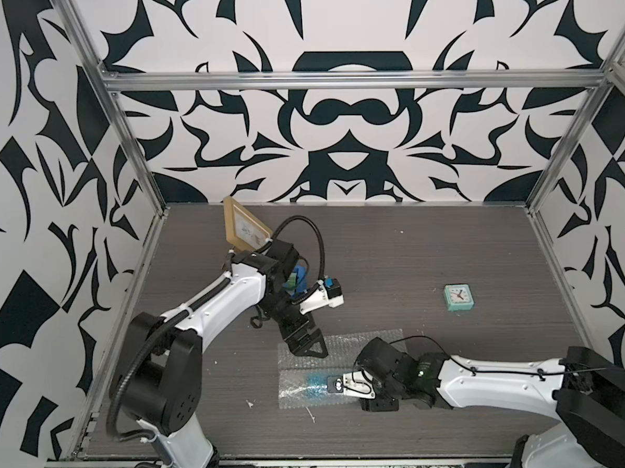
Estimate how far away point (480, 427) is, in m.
0.83
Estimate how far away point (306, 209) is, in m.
1.25
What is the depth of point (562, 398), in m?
0.45
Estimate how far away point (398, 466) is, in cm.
78.7
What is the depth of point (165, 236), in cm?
118.4
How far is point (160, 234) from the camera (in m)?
1.18
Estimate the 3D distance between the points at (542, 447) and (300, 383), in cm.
44.6
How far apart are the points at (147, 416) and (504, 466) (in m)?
0.67
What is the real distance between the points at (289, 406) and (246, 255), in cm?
35.9
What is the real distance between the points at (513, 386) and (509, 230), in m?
0.79
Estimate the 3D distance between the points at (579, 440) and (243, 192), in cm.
102.8
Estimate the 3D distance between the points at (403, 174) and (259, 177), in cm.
43.6
